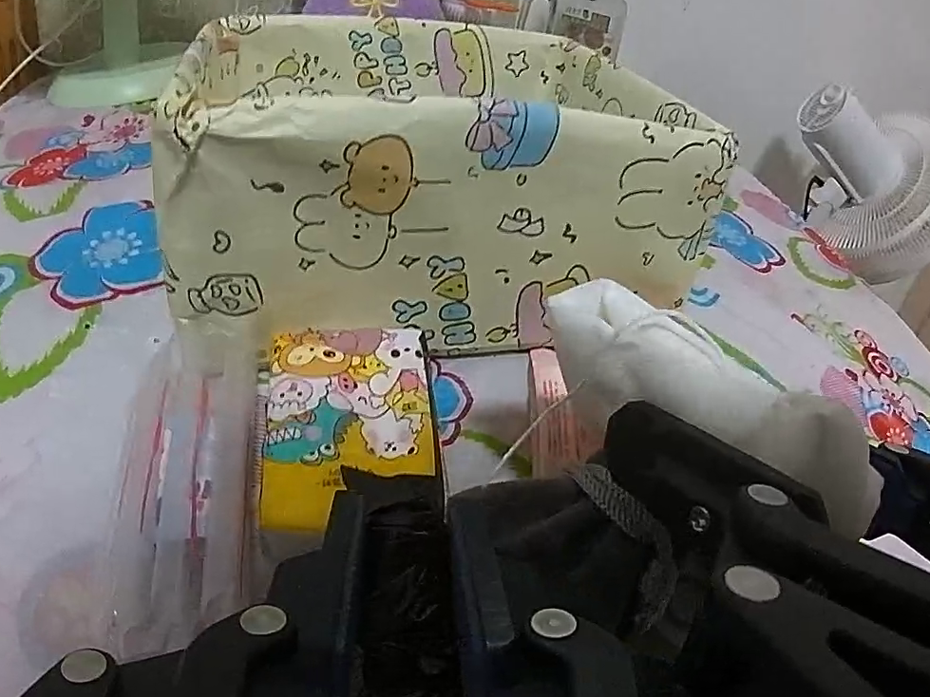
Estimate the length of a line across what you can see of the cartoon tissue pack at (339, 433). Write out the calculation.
Real span ≈ 4.8 cm
Endpoints: (261, 433), (435, 433)
Apparent span = 435 - 261 = 174 px
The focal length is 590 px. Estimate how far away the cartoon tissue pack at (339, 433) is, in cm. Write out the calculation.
Depth = focal length × real span / apparent span = 590 × 4.8 / 174 = 16.3 cm
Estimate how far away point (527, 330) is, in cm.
21.1
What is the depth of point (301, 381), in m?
0.17
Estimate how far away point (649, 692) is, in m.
0.06
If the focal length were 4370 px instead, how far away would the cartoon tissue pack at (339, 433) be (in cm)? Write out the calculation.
Depth = focal length × real span / apparent span = 4370 × 4.8 / 174 = 120.6 cm
